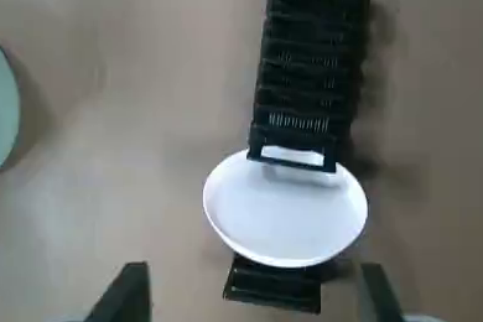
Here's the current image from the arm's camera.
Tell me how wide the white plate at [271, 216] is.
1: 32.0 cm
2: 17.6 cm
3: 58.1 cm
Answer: 2
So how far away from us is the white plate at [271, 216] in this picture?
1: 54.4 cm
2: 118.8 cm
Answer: 1
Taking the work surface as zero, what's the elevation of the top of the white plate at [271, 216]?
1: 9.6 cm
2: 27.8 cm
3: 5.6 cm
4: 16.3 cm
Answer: 4
